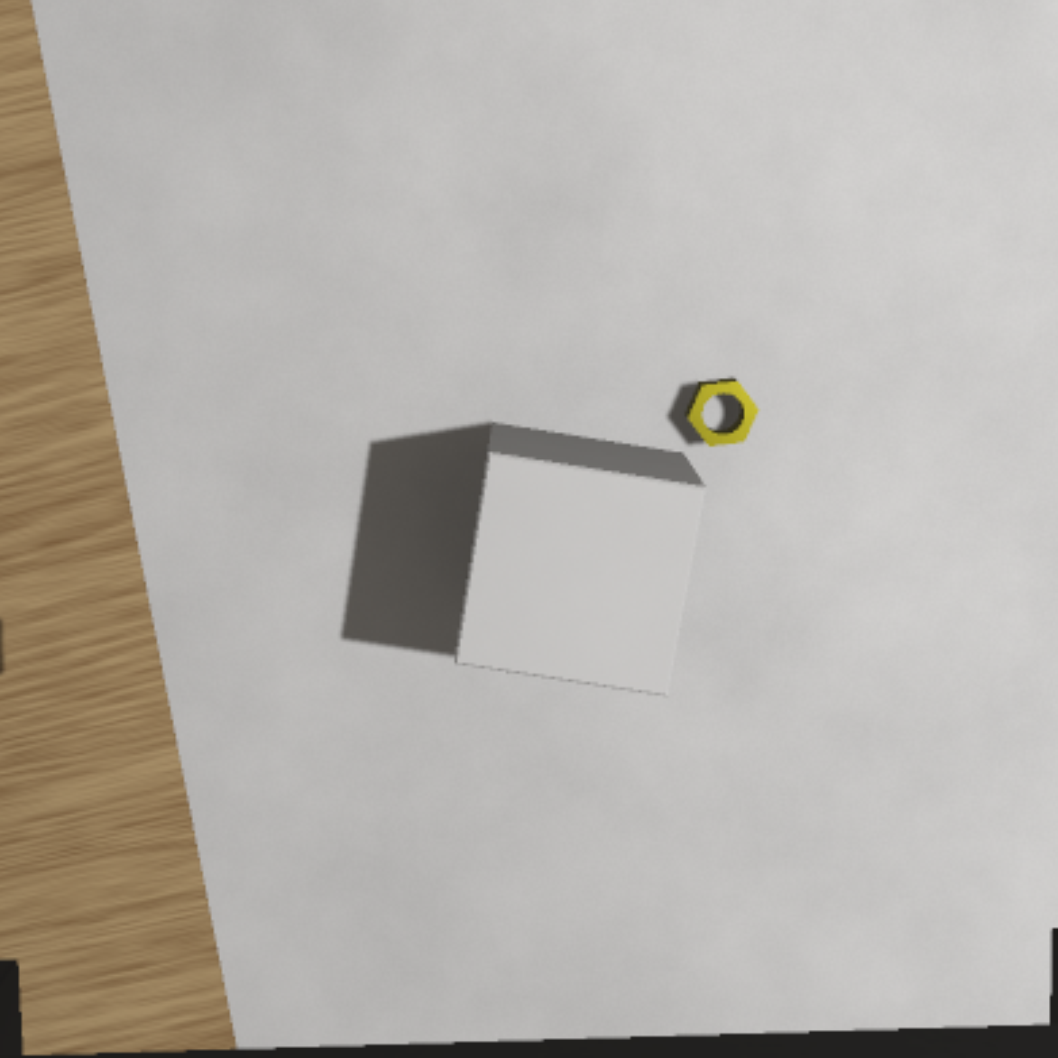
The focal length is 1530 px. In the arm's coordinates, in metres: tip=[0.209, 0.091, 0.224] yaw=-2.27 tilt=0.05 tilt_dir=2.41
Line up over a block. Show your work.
Block: at (580, 561)
Where the gripper would land: (529, 525)
Error right in the image ~ 0.011 m
Error up in the image ~ -0.009 m
Image right, in the arm's axes = (cos(yaw), sin(yaw)) = (cos(-2.27), sin(-2.27)) = (-0.644, -0.765)
Image up, in the arm's axes = (-sin(yaw), cos(yaw)) = (0.765, -0.644)
Move = error right * image right + error up * image up = 0.011 * (-0.644, -0.765) + (-0.009) * (0.765, -0.644) = (-0.014, -0.003) m
Target = tip + move = (0.209, 0.091) + (-0.014, -0.003) = (0.195, 0.088) m
Length of the move = sqrt((-0.014)**2 + (-0.003)**2) = 0.014 m
Already lined up (within 0.02 m)? 0.014 < 0.02, so yes
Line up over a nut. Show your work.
Nut: at (737, 426)
Where the gripper would land: (529, 525)
Error right in the image ~ 0.055 m
Error up in the image ~ 0.016 m
Image right, in the arm's axes = (cos(yaw), sin(yaw)) = (cos(-2.27), sin(-2.27)) = (-0.644, -0.765)
Image up, in the arm's axes = (-sin(yaw), cos(yaw)) = (0.765, -0.644)
Move = error right * image right + error up * image up = 0.055 * (-0.644, -0.765) + 0.016 * (0.765, -0.644) = (-0.023, -0.052) m
Target = tip + move = (0.209, 0.091) + (-0.023, -0.052) = (0.186, 0.039) m
Length of the move = sqrt((-0.023)**2 + (-0.052)**2) = 0.057 m
Already lined up (within 0.02 m)? 0.057 >= 0.02, so no
